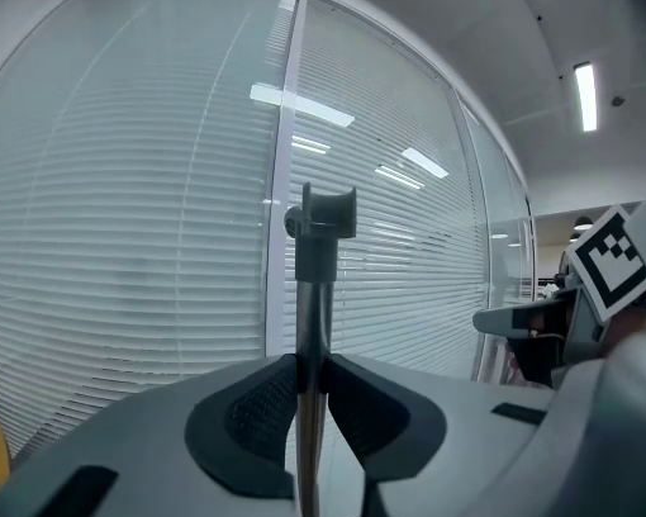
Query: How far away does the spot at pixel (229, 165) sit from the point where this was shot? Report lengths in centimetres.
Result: Looks like 30.1 centimetres.
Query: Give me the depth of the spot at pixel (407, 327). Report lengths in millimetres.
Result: The camera is 473 millimetres from the spot at pixel (407, 327).
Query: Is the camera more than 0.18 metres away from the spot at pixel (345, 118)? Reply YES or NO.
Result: YES
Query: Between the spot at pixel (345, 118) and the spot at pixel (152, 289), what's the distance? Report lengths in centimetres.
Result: Looks like 55.0 centimetres.
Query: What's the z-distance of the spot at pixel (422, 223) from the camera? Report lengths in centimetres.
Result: About 52.5 centimetres from the camera.
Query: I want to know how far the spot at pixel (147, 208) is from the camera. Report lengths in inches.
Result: Around 9.3 inches.
